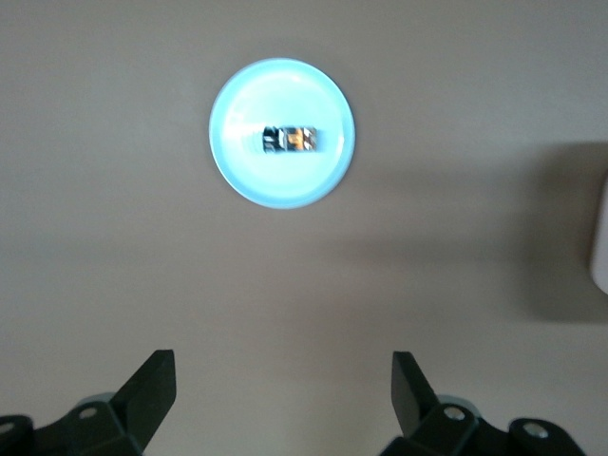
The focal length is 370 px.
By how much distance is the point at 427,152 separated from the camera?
0.49 metres

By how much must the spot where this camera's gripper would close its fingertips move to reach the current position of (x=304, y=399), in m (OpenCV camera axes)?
(0.006, 0.200, 0.410)

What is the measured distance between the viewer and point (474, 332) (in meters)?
0.54

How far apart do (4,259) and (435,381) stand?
0.67 metres

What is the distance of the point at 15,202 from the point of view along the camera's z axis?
0.52 m

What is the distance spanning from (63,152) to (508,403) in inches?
29.63

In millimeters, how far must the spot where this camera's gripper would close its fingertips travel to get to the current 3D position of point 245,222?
369

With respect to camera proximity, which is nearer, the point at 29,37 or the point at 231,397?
the point at 29,37

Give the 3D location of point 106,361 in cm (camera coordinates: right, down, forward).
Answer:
(-31.3, 20.2, 57.0)

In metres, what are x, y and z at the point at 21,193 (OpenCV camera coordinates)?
(-0.404, -0.055, 0.516)

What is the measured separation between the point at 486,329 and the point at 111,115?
24.00 inches

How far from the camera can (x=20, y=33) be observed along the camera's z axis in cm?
47.2

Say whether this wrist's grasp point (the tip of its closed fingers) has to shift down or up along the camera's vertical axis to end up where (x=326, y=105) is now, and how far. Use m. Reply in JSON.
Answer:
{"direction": "up", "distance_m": 0.224}

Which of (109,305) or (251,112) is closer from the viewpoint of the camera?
(251,112)

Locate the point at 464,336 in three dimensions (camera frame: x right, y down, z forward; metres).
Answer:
(0.233, 0.156, 0.545)

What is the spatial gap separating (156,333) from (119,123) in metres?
0.31

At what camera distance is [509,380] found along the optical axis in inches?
21.97

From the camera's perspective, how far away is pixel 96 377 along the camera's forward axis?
577 millimetres

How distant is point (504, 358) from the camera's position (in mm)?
550

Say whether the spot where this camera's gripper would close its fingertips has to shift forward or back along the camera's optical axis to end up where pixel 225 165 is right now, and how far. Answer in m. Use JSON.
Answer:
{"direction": "forward", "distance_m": 0.324}

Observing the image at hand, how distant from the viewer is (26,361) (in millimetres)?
574

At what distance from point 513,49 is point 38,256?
2.333 ft

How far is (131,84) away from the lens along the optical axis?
18.95 inches

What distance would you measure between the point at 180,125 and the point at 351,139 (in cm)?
22.9

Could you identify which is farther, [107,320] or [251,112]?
[107,320]
